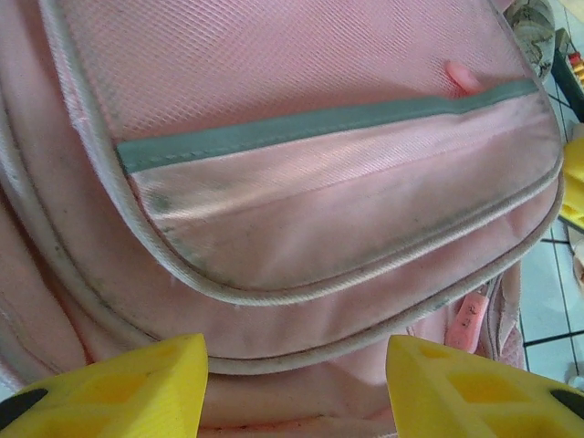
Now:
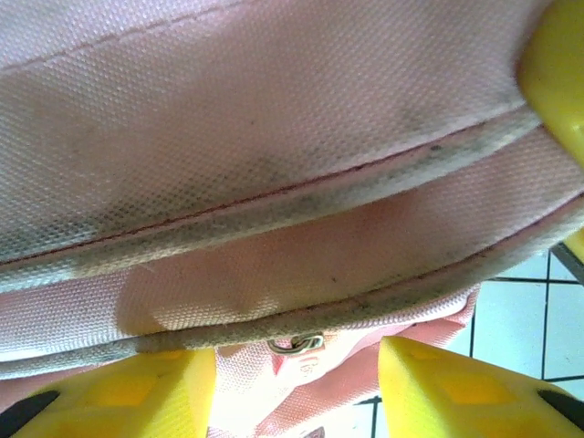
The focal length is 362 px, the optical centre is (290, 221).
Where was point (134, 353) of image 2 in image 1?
moved
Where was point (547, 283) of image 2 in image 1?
hidden
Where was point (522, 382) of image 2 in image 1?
on the gripper
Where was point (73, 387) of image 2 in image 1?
on the gripper
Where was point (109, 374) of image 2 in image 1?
on the gripper
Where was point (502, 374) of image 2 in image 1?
on the gripper
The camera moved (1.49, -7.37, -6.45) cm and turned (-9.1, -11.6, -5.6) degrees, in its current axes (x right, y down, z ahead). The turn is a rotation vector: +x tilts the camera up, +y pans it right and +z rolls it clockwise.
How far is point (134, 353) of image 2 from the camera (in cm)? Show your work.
In image 1: it moved, so can't triangulate
Estimated depth: about 7.4 cm
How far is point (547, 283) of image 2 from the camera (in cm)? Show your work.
In image 1: hidden, so can't triangulate
Estimated depth: about 36.4 cm
